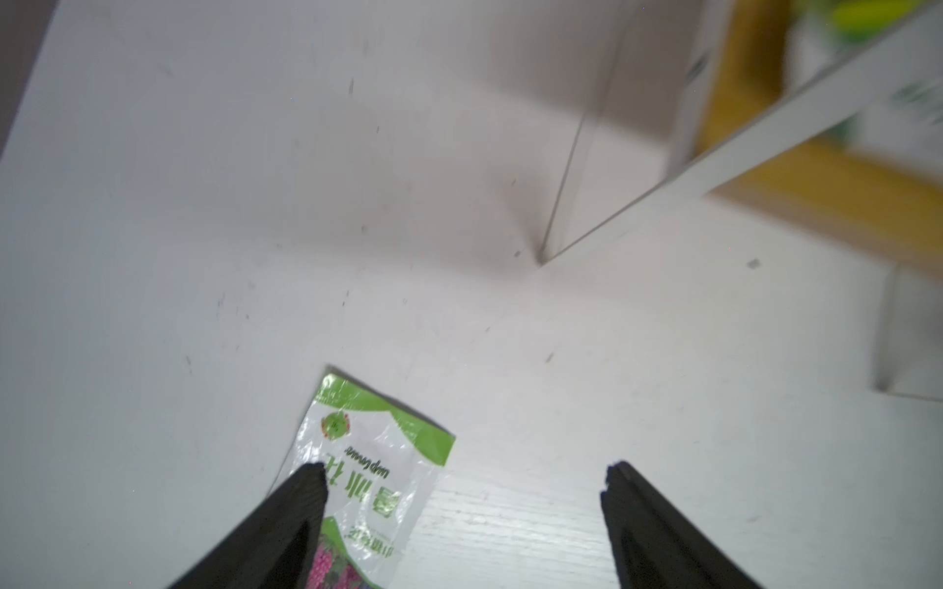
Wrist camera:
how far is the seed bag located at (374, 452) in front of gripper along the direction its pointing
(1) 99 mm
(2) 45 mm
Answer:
1
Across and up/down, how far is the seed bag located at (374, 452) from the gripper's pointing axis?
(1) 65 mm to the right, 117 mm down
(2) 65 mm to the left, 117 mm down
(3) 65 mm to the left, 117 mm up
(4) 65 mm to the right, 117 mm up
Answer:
2
